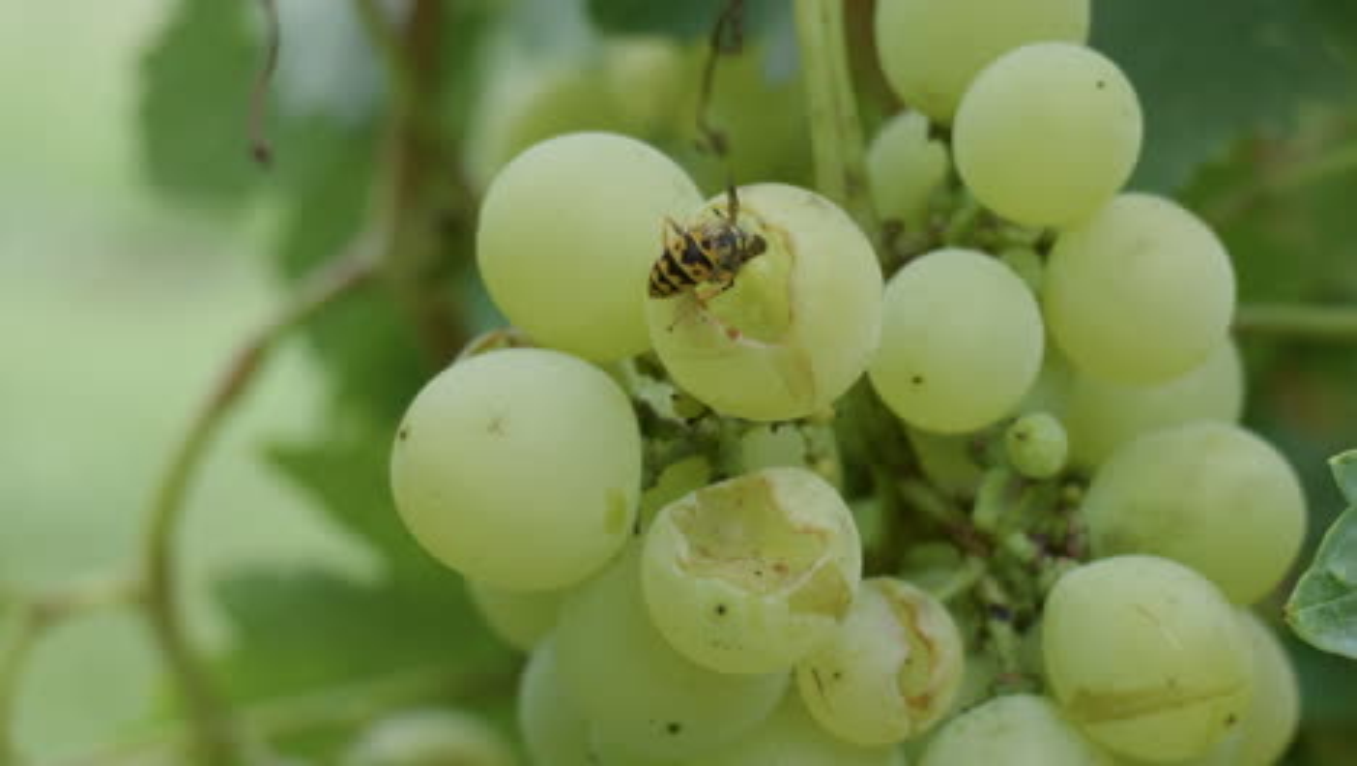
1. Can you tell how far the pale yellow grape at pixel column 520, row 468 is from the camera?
23.3 cm
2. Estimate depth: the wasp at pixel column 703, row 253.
22.6 cm
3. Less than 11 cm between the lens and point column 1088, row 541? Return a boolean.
False
